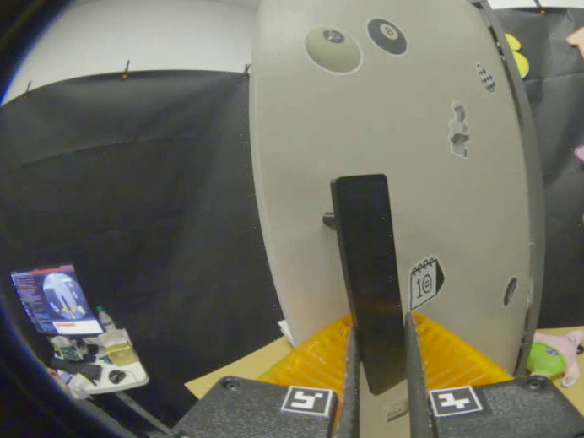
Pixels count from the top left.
[request] how far apart the surface at 576,295 and the surface at 581,300
(in m) A rough figure will do.
[reply] Roughly 0.04 m
[request] The surface at 576,295 is how far from the camera? (in m) A rough figure will do.
[reply] Roughly 0.49 m
[request] How far do you reckon the surface at 259,365 is from the surface at 575,252? (in m) A rough figure will do.
[reply] Roughly 1.13 m
[request] Estimate the distance from the camera to the surface at 575,252. (in m) A rough figure will do.
[reply] Roughly 0.49 m
